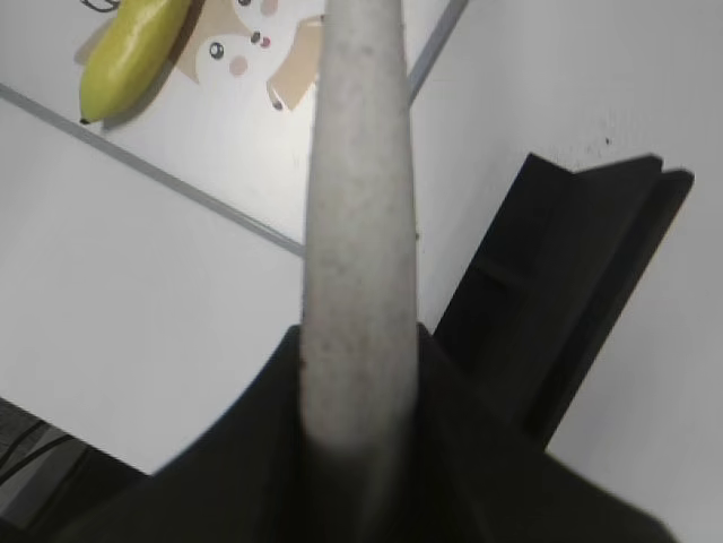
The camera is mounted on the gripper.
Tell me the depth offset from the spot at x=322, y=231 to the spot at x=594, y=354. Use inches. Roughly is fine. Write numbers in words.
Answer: Six inches
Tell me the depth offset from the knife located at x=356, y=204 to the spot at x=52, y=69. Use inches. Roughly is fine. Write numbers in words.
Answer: Eleven inches
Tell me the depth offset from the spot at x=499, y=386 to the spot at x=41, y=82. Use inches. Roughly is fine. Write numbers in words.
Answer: Four inches
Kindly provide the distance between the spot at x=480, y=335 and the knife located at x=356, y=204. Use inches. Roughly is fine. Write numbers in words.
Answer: Twelve inches
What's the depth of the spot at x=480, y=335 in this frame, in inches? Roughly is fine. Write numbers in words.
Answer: Fourteen inches
